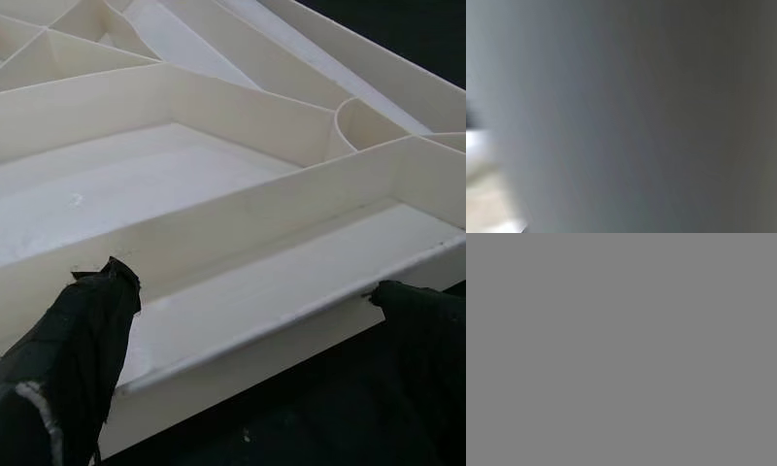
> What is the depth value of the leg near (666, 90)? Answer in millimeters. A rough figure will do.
47 mm
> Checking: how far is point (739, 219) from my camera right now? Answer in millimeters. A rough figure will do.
53 mm
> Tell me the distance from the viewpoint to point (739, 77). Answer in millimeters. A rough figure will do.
45 mm
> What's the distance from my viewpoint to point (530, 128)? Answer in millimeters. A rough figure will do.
55 mm
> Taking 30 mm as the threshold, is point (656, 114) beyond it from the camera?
yes
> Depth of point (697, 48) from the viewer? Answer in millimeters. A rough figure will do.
44 mm
